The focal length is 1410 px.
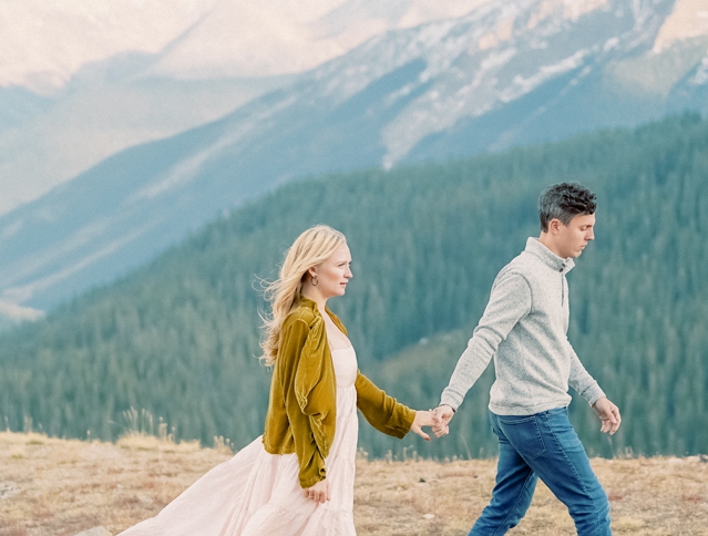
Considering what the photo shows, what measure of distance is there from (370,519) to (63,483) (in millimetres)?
5534

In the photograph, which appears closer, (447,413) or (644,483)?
(447,413)

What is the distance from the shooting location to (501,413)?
37.4ft

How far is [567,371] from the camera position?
1154 cm

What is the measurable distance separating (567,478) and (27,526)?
9671mm

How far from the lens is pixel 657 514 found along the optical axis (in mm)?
17473

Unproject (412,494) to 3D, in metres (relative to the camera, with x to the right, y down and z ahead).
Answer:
(0.84, 3.21, 20.05)

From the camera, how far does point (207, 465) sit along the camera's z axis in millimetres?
22983

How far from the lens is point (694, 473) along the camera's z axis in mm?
20446

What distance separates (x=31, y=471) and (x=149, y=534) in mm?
11542

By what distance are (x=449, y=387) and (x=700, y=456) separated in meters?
13.0

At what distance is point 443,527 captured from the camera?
17680 millimetres

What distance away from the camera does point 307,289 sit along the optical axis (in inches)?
424

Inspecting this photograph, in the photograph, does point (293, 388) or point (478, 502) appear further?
point (478, 502)

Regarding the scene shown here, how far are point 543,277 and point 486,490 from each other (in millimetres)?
9322

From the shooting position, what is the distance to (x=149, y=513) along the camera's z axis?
1915 cm

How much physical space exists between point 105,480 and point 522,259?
12085mm

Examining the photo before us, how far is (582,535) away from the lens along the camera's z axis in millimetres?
11678

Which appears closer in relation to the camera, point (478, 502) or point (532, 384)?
point (532, 384)

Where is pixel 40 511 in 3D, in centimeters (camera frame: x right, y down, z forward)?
(-432, 336, 1966)

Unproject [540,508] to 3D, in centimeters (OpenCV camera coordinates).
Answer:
(240, 311, 1819)
